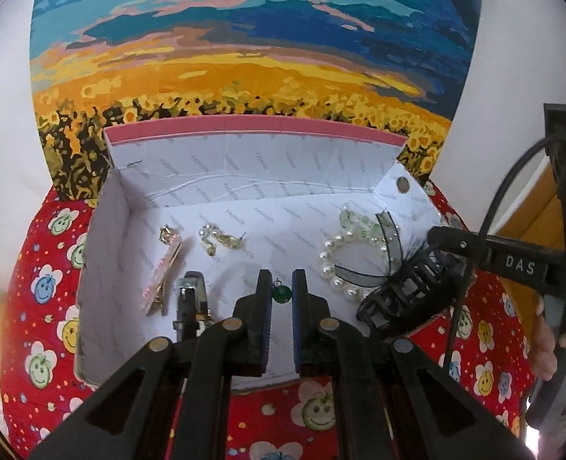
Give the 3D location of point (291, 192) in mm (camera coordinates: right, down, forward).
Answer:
(8, -38, 241)

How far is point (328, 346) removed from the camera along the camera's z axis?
0.231ft

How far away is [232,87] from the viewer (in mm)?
167

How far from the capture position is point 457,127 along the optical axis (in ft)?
0.988

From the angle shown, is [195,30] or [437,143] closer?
[195,30]

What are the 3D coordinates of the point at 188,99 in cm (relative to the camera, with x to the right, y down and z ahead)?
(-7.9, -10.7, 16.5)

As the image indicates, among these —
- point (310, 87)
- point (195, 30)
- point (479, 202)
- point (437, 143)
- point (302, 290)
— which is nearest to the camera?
point (302, 290)

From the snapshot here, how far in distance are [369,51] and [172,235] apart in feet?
0.795

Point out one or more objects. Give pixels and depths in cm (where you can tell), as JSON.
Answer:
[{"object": "sunflower-field painting", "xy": [246, 70], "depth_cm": 16.0}, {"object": "watch", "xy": [191, 298], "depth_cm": 9.5}, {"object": "green gem earring", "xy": [283, 295], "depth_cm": 12.2}, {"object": "pearl bracelet", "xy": [333, 260]}, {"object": "pink hair clip", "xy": [164, 271], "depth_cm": 15.0}]

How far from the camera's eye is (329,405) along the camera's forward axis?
12.3 cm

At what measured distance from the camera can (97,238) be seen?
0.123 metres

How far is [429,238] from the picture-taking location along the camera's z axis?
175 millimetres

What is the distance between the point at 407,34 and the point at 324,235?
0.226 metres

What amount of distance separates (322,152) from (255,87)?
83 mm

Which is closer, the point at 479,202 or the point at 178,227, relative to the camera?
the point at 178,227

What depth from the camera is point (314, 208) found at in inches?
9.33

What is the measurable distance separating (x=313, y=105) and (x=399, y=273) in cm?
16.1

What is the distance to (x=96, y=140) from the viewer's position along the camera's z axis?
15.7 cm
